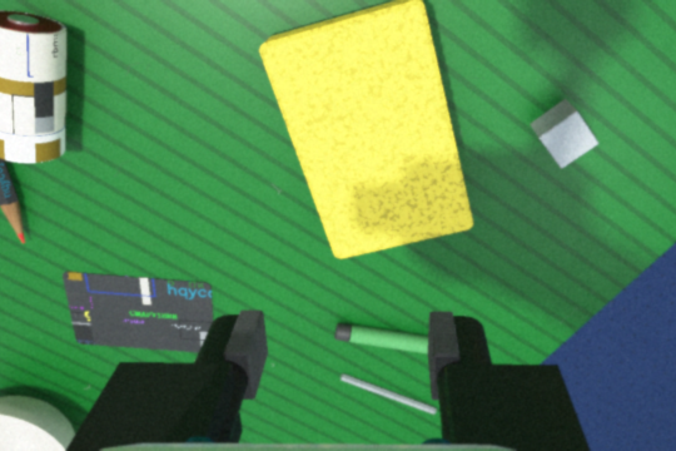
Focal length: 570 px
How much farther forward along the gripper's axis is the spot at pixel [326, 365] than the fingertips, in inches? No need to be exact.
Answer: 7 inches
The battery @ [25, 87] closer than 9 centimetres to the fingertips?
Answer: Nope
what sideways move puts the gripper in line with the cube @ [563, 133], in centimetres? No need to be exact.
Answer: Right 9 centimetres
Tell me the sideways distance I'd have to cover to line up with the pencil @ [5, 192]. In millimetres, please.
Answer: Left 190 millimetres
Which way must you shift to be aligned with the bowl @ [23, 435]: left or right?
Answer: Left
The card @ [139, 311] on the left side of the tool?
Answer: Yep
